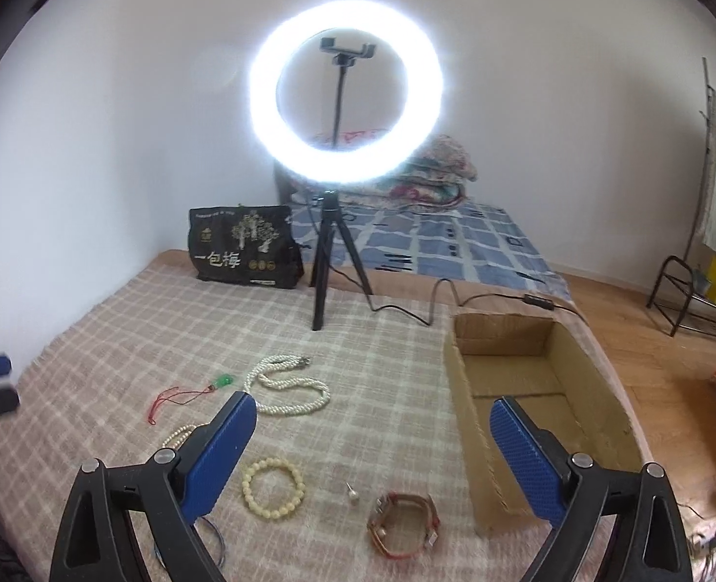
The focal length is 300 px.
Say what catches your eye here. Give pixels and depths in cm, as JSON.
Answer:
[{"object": "red-strap watch", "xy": [403, 519], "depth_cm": 19.4}, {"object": "cardboard box", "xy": [472, 418], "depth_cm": 22.6}]

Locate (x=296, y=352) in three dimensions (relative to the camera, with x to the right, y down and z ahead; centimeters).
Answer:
(-8.2, 8.1, 38.6)

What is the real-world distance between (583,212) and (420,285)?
144.8 centimetres

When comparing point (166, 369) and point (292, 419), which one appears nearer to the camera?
point (292, 419)

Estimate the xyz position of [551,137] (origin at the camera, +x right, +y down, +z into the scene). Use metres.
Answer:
(1.001, -0.832, 1.194)

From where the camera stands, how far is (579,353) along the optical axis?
295 mm

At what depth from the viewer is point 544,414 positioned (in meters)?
0.28

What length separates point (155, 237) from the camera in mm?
623

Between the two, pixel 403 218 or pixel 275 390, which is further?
pixel 403 218

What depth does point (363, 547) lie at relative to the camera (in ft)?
0.56

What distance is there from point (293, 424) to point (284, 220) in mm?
338

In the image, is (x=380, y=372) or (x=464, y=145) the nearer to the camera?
(x=380, y=372)

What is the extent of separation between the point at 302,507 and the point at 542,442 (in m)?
0.22

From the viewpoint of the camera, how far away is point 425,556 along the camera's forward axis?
0.16 metres

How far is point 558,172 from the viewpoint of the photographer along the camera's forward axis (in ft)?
4.16

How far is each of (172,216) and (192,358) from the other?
19.60 inches

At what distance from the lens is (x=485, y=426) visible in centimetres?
27.1

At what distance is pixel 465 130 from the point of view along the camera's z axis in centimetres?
132.9
